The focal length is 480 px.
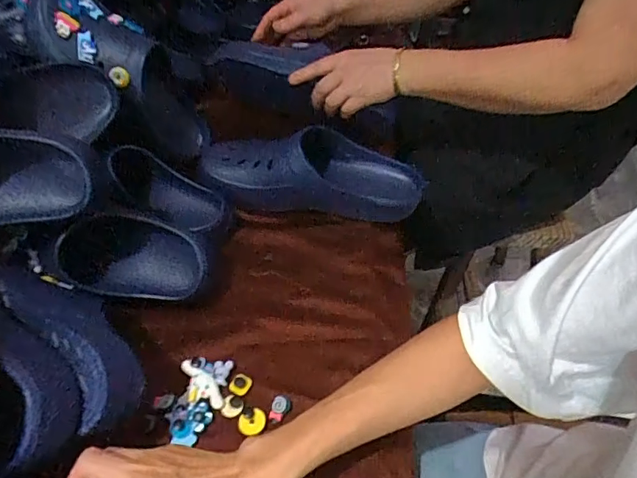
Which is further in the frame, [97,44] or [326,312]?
[97,44]

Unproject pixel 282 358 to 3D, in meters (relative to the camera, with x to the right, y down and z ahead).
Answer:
(-0.038, 0.126, 0.504)

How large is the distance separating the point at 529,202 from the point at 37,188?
0.65 m

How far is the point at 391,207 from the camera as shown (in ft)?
2.00

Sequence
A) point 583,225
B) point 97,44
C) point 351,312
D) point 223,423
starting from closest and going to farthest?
point 223,423
point 351,312
point 97,44
point 583,225

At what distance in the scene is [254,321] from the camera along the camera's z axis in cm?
52.9

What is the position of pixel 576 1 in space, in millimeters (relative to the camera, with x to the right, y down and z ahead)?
(299, -276, 554)

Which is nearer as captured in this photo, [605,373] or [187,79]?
[605,373]

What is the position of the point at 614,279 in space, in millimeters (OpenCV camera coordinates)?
(178, 25, 288)

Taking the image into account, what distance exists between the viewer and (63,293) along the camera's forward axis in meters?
0.50

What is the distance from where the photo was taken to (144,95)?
2.108ft

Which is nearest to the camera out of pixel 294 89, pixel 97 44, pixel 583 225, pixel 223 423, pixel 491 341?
pixel 491 341

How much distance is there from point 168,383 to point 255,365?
89 mm

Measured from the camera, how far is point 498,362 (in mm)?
372

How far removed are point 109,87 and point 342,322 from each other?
40.2cm

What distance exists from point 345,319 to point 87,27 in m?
0.48

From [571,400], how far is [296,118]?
57.0 centimetres

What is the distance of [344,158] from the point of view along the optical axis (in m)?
0.66

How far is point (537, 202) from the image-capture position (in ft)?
2.40

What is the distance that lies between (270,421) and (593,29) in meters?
0.51

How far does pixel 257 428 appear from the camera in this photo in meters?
0.44

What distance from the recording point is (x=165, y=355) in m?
0.50

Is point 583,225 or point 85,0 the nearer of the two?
point 85,0
